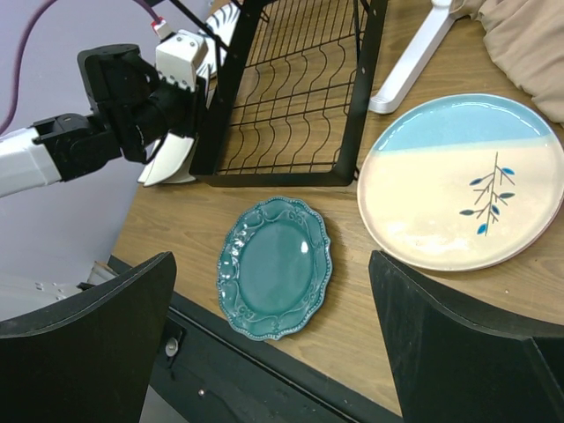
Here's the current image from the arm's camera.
the surface at column 413, row 170 ↔ the surface at column 116, row 63 distance (cm) = 37.0
depth reading for the surface at column 249, row 340 (cm) = 50.2
3D distance between the surface at column 291, row 365 and the surface at column 249, row 340 (cm) = 7.9
larger camera distance the surface at column 263, row 298 or the surface at column 116, row 63 = surface at column 263, row 298
